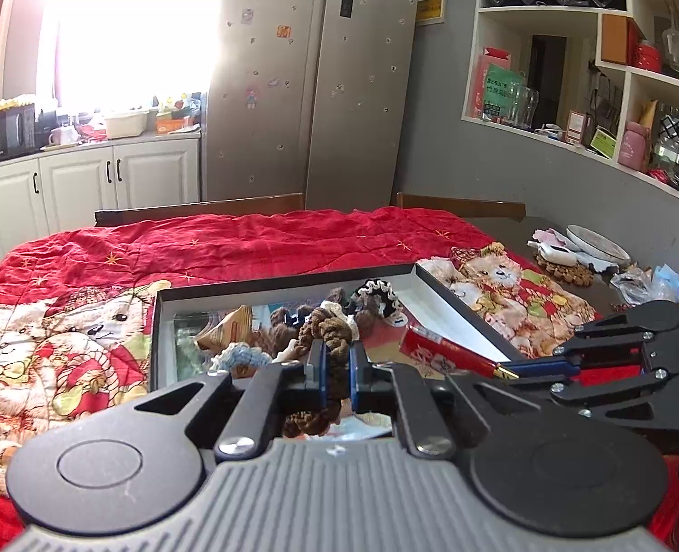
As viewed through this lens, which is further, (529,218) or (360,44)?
(360,44)

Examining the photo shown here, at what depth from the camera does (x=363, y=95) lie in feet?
4.53

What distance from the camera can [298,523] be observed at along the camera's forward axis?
0.04 meters

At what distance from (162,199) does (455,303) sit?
163.0 centimetres

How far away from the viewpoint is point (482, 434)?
6.6 centimetres

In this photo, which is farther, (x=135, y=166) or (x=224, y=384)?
(x=135, y=166)

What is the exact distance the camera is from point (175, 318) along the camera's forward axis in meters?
0.33

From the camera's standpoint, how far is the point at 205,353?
29.8 cm

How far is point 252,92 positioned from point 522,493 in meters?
1.43

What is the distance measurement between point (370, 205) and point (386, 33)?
861mm

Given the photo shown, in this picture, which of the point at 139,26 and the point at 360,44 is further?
the point at 139,26

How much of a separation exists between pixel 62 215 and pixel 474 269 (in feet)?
6.17

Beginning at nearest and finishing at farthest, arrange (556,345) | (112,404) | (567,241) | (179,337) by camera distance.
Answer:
(112,404), (179,337), (556,345), (567,241)

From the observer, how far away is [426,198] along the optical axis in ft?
2.95

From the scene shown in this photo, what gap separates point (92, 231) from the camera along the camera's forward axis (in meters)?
0.47

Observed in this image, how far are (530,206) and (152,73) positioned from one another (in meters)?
2.12

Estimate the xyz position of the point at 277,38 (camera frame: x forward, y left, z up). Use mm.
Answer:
(1100, 250, 949)

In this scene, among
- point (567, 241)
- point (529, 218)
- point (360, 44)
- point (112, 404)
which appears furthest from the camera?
point (360, 44)

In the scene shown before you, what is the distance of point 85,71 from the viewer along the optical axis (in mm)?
1334

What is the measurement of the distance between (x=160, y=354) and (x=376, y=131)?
1481 mm

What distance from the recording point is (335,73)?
127.7 centimetres

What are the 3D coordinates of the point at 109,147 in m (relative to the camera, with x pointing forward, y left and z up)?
(1.300, 1.139, 0.628)

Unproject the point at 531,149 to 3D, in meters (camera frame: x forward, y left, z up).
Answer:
(1.007, -0.685, 0.446)
